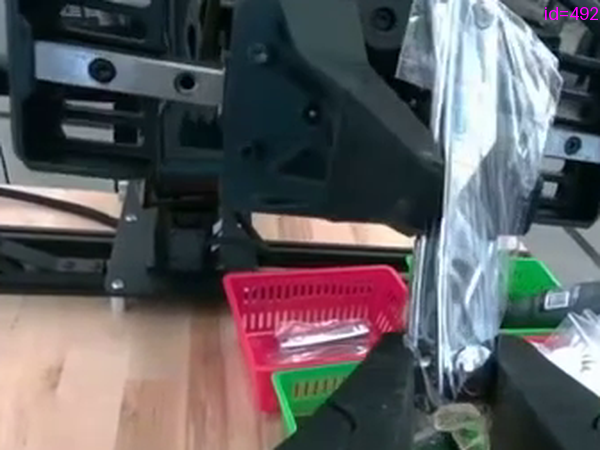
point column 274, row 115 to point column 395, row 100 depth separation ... 4 cm.
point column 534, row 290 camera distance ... 55 cm.
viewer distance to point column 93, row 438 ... 40 cm.
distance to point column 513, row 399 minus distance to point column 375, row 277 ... -45 cm.
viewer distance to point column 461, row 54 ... 10 cm.
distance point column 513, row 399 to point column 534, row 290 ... 52 cm.
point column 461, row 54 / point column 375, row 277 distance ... 44 cm.
